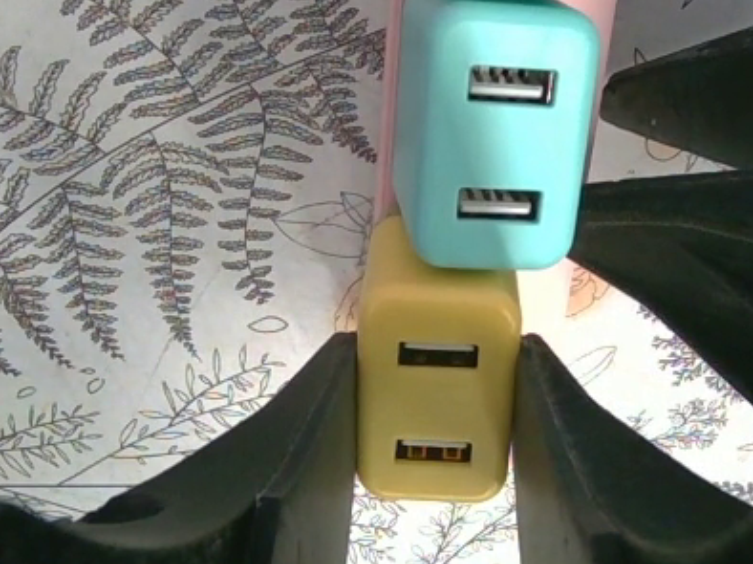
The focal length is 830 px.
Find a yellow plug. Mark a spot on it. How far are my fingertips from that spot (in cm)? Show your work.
Where the fingertips would meet: pixel (439, 349), depth ~ 14.9 cm
Yellow plug: pixel (436, 419), depth ~ 13.3 cm
Forward = object depth - fingertip depth = 13.3 - 14.9 = -1.6 cm
Right of the fingertips ~ 0.0 cm
Down from the fingertips ~ 0.9 cm
Straight-line distance = sqrt(forward**2 + right**2 + down**2) = sqrt((-1.6)**2 + 0.0**2 + 0.9**2) = 1.8 cm
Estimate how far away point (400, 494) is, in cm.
13.8
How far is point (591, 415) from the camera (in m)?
0.103
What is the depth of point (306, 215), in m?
0.196
